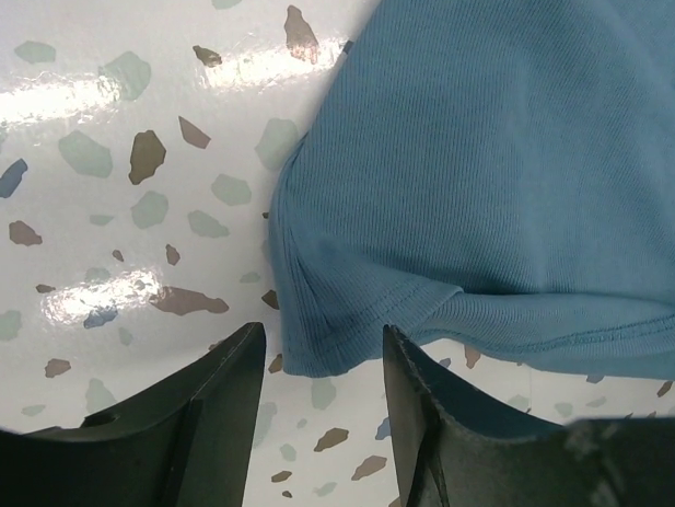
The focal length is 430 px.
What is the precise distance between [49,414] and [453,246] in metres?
0.186

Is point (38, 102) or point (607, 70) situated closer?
point (38, 102)

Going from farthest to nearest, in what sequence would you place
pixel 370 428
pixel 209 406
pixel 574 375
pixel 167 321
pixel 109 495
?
pixel 574 375
pixel 370 428
pixel 167 321
pixel 209 406
pixel 109 495

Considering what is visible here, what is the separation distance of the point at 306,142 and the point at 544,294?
0.131 m

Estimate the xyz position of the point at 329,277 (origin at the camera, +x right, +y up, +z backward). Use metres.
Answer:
(-0.003, -0.009, -0.167)

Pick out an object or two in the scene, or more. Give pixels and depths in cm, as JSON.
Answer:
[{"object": "cloth", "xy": [317, 345], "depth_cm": 16.9}]

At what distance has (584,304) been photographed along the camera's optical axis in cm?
20.7

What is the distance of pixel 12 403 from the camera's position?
0.173 metres

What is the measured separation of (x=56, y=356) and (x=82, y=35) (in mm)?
122

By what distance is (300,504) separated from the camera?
0.222 meters

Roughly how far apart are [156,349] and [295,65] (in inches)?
5.12

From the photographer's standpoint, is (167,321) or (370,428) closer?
(167,321)

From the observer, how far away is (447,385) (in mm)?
89

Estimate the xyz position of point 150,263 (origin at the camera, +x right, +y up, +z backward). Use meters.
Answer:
(-0.075, -0.004, -0.172)

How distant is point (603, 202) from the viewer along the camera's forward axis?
21.5 centimetres

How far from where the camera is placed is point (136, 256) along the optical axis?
0.170 m

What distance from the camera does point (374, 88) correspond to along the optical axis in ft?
0.559

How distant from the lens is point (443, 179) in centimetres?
18.6
